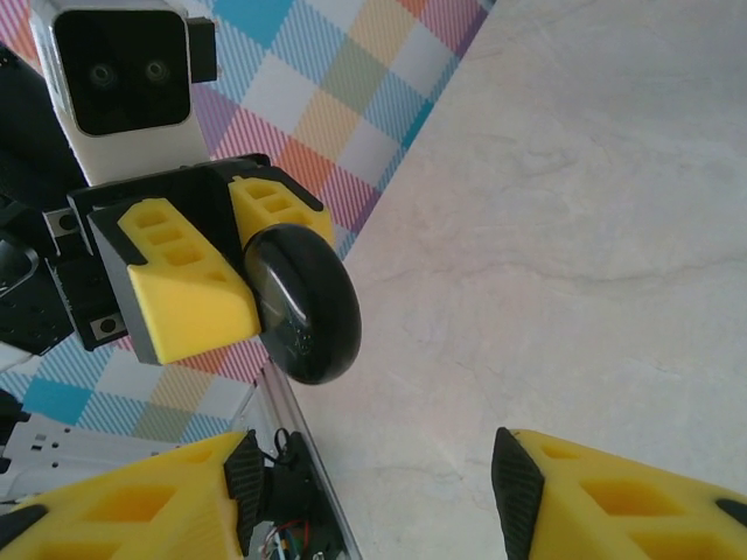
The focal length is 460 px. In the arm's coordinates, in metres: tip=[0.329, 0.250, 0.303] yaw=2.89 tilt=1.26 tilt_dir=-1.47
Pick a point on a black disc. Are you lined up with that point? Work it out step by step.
Black disc: pixel (306, 306)
Where the gripper would land if lowered straight down: right of the image
Offset right in the image ≈ -0.013 m
Offset up in the image ≈ 0.038 m
Image right, in the arm's axes = (cos(yaw), sin(yaw)) = (cos(2.89), sin(2.89)) = (-0.969, 0.249)
Image up, in the arm's axes = (-sin(yaw), cos(yaw)) = (-0.249, -0.969)
Move = offset right × image right + offset up × image up = -0.013 × (-0.969, 0.249) + 0.038 × (-0.249, -0.969) = (0.003, -0.040) m
Goal = tip + move = (0.329, 0.250) + (0.003, -0.040) = (0.332, 0.210) m
Length of the move = √(0.003² + (-0.040)²) = 0.040 m
Lined up (within 0.02 m)? 0.040 ≥ 0.02, so no
